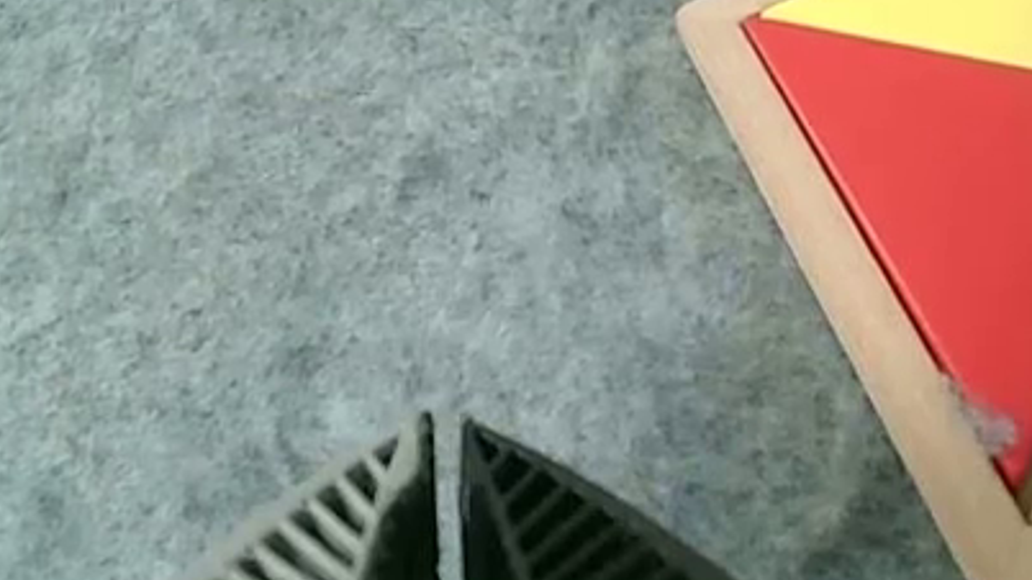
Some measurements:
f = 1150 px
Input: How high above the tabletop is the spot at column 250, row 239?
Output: 0.0 centimeters
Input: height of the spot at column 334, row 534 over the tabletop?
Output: 8.1 centimeters
